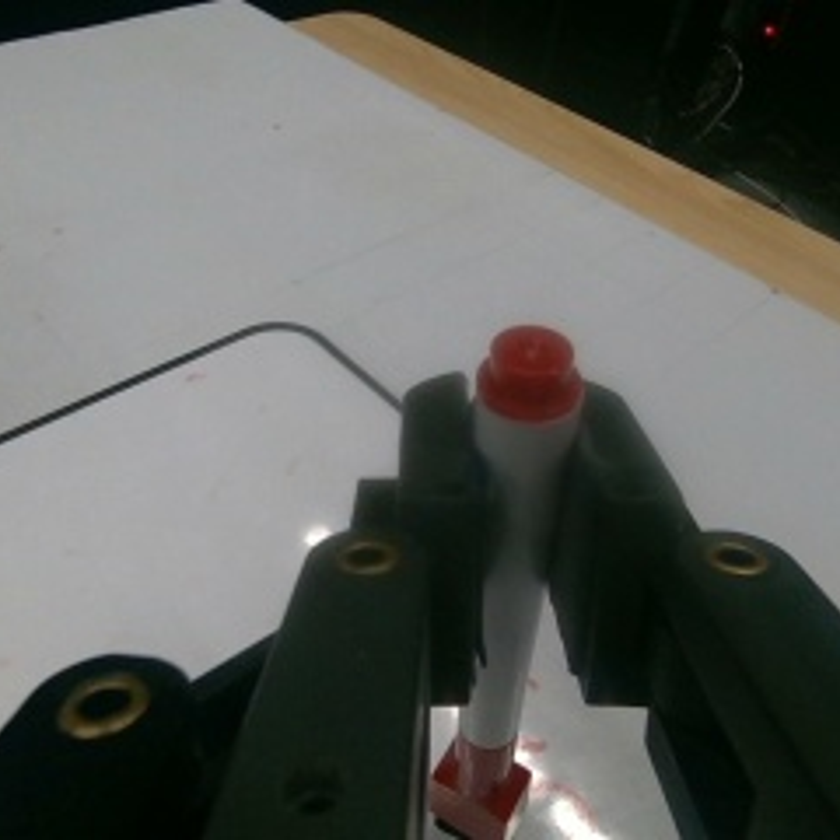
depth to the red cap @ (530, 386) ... 8.3 centimeters
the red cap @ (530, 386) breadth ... 1.1 centimeters
